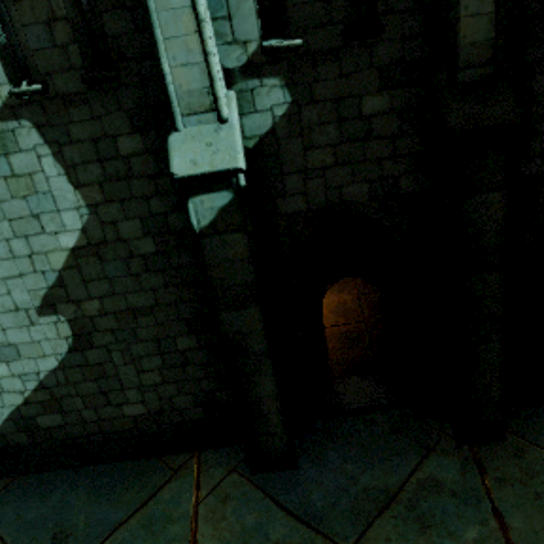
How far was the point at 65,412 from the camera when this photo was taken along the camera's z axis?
32.9 feet

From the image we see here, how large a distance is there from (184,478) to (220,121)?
5.87 meters

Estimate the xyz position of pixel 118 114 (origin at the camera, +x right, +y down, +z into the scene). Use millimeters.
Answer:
(-1916, -1989, 7298)

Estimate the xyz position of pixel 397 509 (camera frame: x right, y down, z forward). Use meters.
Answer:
(1.78, 3.31, 9.01)

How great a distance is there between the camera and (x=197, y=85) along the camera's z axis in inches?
263

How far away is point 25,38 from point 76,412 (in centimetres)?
600

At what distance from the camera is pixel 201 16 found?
6168mm

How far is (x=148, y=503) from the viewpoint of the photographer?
9659mm

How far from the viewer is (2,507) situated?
9.98 metres

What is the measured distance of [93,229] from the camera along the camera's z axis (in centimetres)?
817

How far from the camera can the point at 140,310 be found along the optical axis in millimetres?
8972

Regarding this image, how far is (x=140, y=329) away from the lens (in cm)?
916

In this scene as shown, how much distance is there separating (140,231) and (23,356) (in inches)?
116

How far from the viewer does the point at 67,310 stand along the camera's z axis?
8.90m

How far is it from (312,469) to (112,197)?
17.0 feet

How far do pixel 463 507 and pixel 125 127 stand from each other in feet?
22.8

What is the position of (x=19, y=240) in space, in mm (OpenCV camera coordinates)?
(-3472, -473, 8220)
